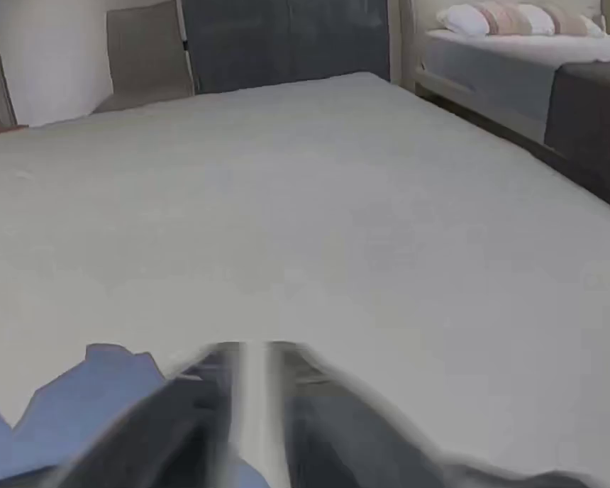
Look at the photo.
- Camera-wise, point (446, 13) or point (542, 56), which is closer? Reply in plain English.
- Point (542, 56).
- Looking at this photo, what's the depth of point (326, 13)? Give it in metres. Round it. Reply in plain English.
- Around 2.5 m.
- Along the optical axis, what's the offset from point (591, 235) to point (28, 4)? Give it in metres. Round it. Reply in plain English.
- Point (28, 4) is farther by 1.5 m.
